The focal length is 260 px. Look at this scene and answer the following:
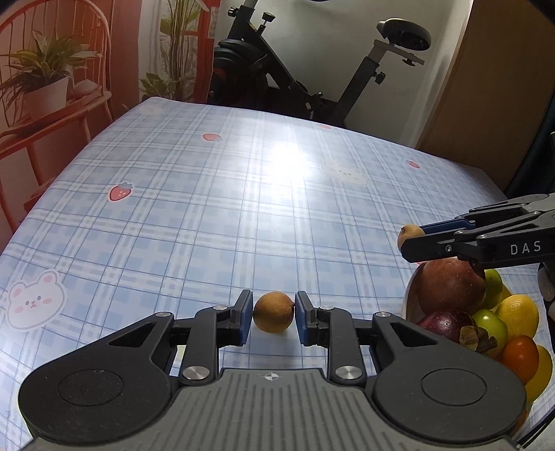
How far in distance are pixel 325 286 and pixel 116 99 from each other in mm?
754

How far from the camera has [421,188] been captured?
352mm

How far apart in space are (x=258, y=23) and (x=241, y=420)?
4.016 feet

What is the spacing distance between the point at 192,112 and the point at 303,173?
0.773 feet

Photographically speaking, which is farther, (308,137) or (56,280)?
(308,137)

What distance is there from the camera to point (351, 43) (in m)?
0.895

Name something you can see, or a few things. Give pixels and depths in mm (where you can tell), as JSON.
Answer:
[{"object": "lemon", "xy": [518, 313]}, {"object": "mangosteen", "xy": [447, 320], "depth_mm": 130}, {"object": "exercise bike", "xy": [280, 68], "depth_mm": 886}, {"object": "orange fruit", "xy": [520, 356]}, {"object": "red apple", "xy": [450, 286], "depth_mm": 150}, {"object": "blue plaid cloth", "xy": [225, 207], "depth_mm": 240}]

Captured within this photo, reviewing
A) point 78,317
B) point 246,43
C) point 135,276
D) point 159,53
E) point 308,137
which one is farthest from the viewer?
point 246,43

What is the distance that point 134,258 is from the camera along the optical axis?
0.179 m

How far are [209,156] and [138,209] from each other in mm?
118

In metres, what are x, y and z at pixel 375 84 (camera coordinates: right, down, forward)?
(0.459, -0.699, 1.009)

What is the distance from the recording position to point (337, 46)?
3.020ft

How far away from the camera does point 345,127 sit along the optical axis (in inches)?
39.06

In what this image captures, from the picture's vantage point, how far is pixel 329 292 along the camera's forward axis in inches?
7.62

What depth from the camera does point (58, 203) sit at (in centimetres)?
19.5

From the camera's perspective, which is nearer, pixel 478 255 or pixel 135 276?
pixel 478 255

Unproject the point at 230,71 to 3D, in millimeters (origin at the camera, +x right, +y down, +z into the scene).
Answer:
(-198, -693, 937)

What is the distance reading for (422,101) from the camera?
0.818 meters
